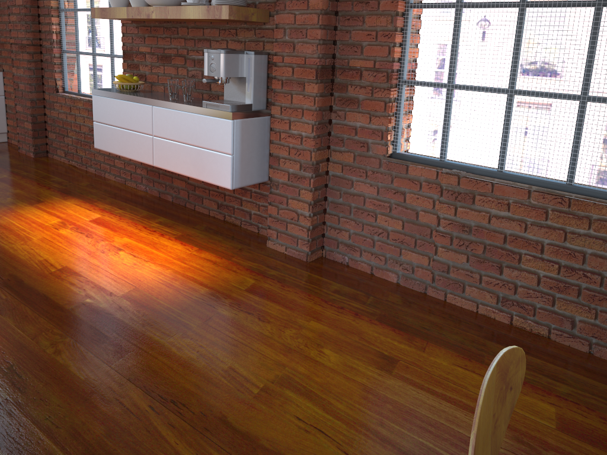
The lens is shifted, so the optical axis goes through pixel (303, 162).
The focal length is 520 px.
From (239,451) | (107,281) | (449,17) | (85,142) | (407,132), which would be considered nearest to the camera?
(239,451)

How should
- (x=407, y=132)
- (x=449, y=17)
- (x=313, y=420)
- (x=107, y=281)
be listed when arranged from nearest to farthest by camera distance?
(x=313, y=420) → (x=107, y=281) → (x=407, y=132) → (x=449, y=17)

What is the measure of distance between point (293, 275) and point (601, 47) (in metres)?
4.78

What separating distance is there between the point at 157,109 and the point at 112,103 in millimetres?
566

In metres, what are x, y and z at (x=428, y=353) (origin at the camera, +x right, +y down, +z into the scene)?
(0.54, 0.83, 2.26)

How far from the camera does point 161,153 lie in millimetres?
3612

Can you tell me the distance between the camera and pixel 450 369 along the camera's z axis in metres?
2.15

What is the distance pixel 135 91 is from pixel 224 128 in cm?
124

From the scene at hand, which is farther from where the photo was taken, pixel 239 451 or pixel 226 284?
pixel 226 284

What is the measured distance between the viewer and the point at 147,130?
3.68m

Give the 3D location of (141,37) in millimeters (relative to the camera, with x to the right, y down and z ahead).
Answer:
(-1294, -998, 4164)

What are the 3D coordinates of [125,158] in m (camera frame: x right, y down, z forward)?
(-1.56, -0.03, 4.55)

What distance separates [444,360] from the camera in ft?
7.25

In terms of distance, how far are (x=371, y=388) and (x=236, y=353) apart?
0.58 metres

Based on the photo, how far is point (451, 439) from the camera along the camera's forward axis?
5.77 ft

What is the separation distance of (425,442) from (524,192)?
1.20 metres

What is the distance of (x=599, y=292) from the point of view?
7.41ft

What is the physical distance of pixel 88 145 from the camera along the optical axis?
4.94 meters

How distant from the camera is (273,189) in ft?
10.7

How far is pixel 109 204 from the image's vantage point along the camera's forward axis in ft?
13.3

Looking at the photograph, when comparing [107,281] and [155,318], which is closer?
[155,318]

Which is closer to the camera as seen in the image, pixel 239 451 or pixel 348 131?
pixel 239 451

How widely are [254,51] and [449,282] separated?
182 cm
